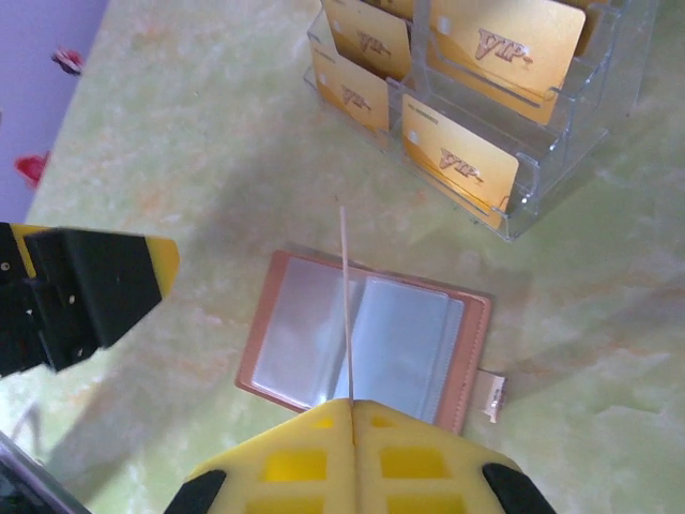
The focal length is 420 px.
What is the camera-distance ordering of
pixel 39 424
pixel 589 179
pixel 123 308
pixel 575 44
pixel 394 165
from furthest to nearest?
pixel 39 424 > pixel 394 165 > pixel 589 179 > pixel 123 308 > pixel 575 44

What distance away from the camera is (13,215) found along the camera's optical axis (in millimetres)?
608

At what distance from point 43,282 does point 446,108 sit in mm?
242

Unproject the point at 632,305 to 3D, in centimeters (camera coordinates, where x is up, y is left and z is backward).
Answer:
(-2.5, -14.7, -21.2)

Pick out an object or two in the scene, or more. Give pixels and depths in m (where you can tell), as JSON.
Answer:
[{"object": "card holder", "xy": [364, 341], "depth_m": 0.267}, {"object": "clear tiered rack", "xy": [583, 150]}]

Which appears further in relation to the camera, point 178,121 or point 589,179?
point 178,121

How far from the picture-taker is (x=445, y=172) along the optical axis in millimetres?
262

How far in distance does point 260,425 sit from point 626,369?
0.232m

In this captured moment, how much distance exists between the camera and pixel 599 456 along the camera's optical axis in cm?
20.3

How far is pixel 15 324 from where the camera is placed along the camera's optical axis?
7.20 inches

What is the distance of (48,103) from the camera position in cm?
62.6

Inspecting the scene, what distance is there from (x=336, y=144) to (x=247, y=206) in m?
0.095

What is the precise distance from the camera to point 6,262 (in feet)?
0.593

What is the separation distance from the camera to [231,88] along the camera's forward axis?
0.413 meters

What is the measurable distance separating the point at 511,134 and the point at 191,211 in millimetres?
287

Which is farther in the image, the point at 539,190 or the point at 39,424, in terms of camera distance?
the point at 39,424

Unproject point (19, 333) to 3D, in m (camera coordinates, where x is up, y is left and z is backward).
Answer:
(-0.034, 0.146, -0.184)

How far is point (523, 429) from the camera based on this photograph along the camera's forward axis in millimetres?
221
